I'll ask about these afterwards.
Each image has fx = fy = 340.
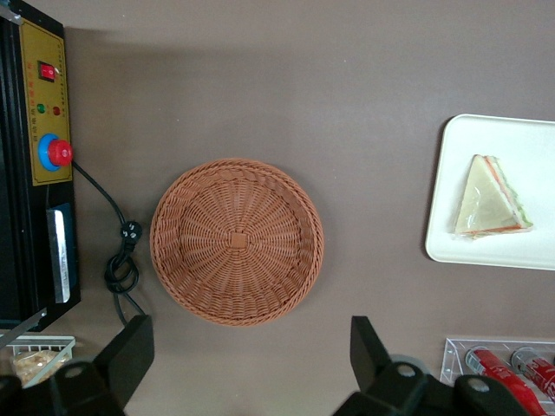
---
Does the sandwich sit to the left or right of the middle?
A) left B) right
B)
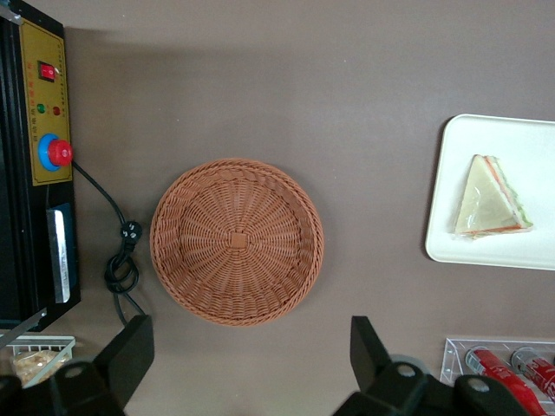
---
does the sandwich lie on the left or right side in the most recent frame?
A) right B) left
A)
